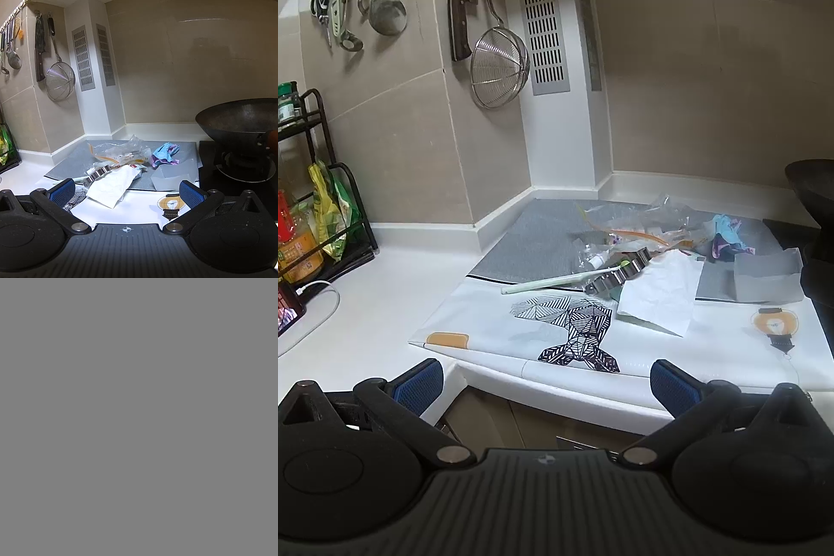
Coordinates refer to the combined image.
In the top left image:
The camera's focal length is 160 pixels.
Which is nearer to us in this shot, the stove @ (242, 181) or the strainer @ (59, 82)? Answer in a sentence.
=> Of the stove @ (242, 181) and the strainer @ (59, 82), the camera is closer to the stove.
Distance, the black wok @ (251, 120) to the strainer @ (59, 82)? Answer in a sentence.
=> Measured in 3D, the distance from the black wok @ (251, 120) to the strainer @ (59, 82) is 73.1 cm.
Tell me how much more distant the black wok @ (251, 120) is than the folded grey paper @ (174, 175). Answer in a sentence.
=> The additional distance from the camera to the black wok @ (251, 120), beyond the folded grey paper @ (174, 175), is 8.2 cm.
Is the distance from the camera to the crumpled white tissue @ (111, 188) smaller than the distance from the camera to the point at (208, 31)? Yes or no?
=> Yes
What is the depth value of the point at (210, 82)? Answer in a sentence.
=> The point at (210, 82) has a depth from the camera of 60.9 cm.
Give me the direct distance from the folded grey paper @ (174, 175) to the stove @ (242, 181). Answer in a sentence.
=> Measured in 3D, the distance from the folded grey paper @ (174, 175) to the stove @ (242, 181) is 18.6 cm.
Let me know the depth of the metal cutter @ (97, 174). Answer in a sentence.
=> The metal cutter @ (97, 174) has a depth from the camera of 39.1 cm.
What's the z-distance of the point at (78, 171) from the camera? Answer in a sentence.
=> The distance between the camera and the point at (78, 171) comes out to 49.8 cm.
